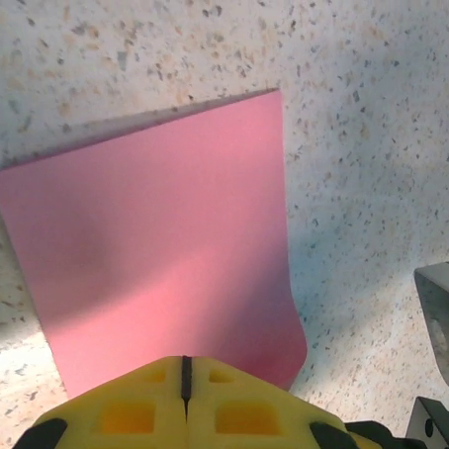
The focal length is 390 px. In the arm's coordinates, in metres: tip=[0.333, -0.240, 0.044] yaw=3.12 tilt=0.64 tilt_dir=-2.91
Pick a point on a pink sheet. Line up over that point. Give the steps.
Pink sheet: at (147, 234)
Where the gripper would land: (124, 320)
Error right in the picture: about 0.009 m
Error up in the picture: about 0.026 m
Picture right, in the arm's axes = (cos(yaw), sin(yaw)) = (cos(3.12), sin(3.12)) = (-1.000, 0.022)
Picture up, in the arm's axes = (-sin(yaw), cos(yaw)) = (-0.022, -1.000)
Move = error right * picture right + error up * picture up = 0.009 * (-1.000, 0.022) + 0.026 * (-0.022, -1.000) = (-0.010, -0.026) m
Goal = tip + move = (0.333, -0.240) + (-0.010, -0.026) = (0.323, -0.266) m
Length of the move = sqrt((-0.010)^2 + (-0.026)^2) = 0.028 m
Lined up to begin with (within 0.02 m)? 0.028 >= 0.02, so no
